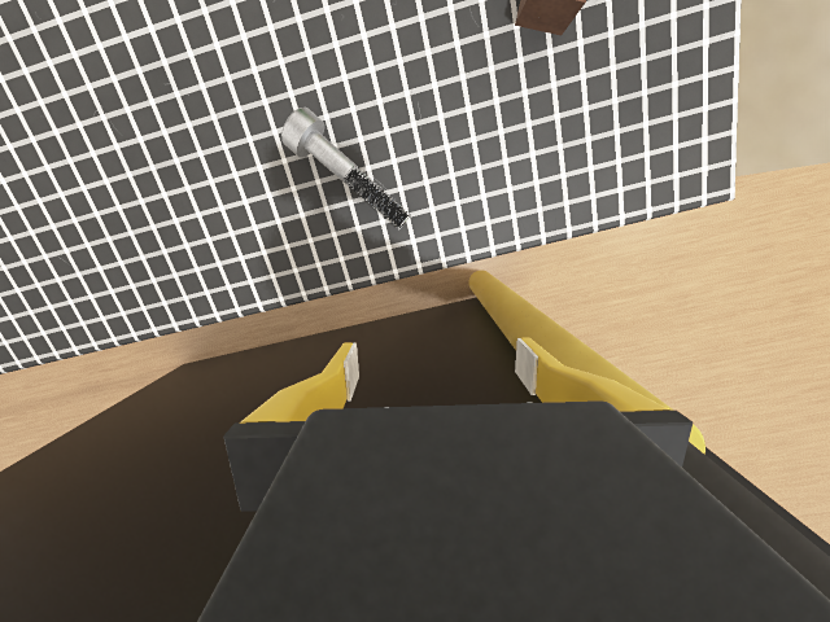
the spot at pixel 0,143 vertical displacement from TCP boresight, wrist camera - 12 cm up
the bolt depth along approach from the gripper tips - 11 cm
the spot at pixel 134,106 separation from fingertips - 30 cm
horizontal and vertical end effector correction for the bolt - 8 cm to the left; 12 cm up
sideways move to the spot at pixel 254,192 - 14 cm to the left
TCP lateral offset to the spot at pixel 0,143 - 34 cm to the left
